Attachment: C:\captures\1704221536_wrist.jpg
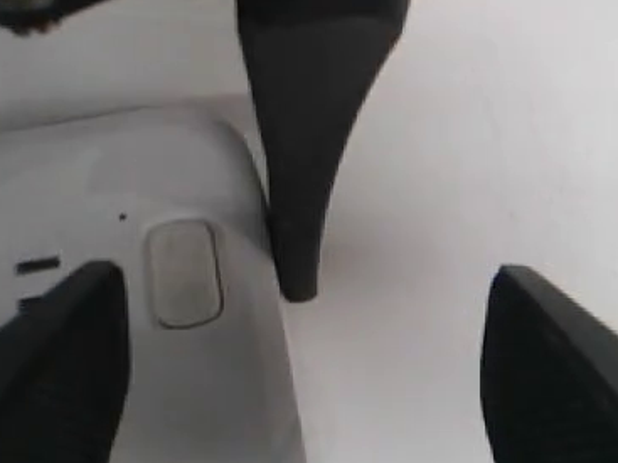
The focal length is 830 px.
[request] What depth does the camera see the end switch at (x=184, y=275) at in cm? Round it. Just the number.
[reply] 15
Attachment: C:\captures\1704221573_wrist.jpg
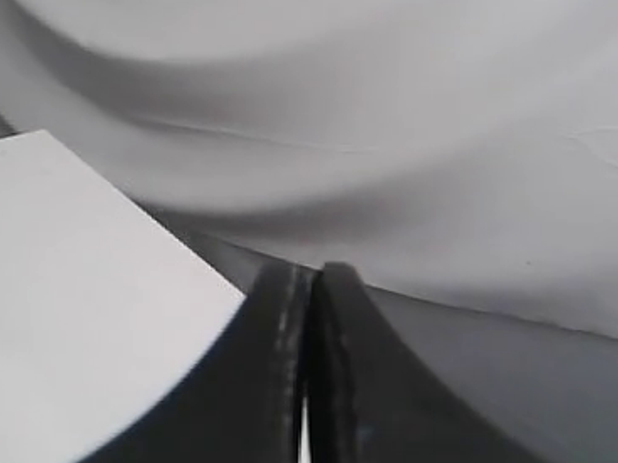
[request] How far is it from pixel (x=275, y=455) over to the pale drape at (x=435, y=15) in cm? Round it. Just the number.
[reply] 89
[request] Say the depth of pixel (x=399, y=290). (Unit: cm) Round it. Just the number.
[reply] 109
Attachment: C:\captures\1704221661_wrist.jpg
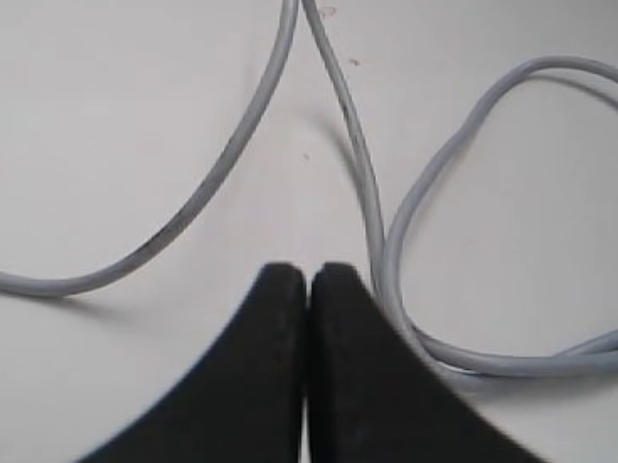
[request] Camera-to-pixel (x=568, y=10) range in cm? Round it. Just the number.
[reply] 55
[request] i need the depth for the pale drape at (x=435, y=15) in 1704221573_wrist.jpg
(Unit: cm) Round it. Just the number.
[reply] 91
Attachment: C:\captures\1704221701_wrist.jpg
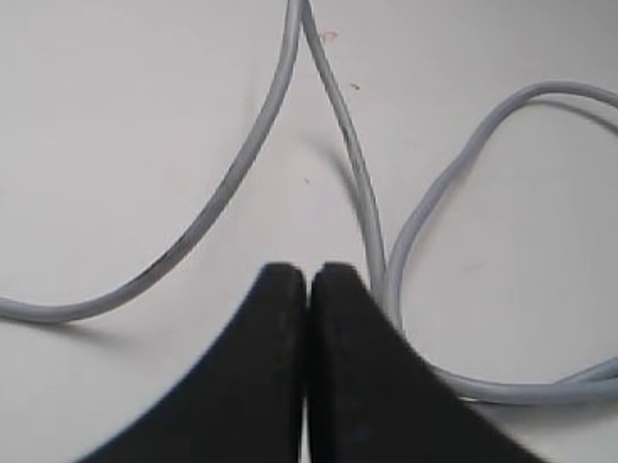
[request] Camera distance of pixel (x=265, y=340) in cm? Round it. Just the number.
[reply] 9
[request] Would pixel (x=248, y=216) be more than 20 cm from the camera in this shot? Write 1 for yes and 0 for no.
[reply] 1
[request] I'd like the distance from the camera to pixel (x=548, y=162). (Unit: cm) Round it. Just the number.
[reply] 45
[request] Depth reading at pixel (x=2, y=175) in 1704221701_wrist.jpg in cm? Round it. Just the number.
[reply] 45
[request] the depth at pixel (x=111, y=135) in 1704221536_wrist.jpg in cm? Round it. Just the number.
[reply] 16
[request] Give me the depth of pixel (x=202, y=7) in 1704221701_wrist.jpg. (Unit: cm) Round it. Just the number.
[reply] 61
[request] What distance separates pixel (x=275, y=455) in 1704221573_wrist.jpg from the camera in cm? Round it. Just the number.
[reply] 7
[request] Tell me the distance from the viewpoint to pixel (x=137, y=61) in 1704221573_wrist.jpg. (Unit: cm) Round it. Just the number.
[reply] 122
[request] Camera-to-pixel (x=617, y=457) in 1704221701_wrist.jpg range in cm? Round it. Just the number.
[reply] 32
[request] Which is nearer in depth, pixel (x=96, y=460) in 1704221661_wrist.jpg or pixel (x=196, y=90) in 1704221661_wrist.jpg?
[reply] pixel (x=96, y=460) in 1704221661_wrist.jpg
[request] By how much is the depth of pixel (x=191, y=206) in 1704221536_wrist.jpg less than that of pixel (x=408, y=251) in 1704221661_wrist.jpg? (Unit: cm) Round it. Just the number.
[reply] 23
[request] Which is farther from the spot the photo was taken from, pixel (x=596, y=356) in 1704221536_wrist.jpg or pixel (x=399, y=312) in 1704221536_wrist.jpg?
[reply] pixel (x=399, y=312) in 1704221536_wrist.jpg
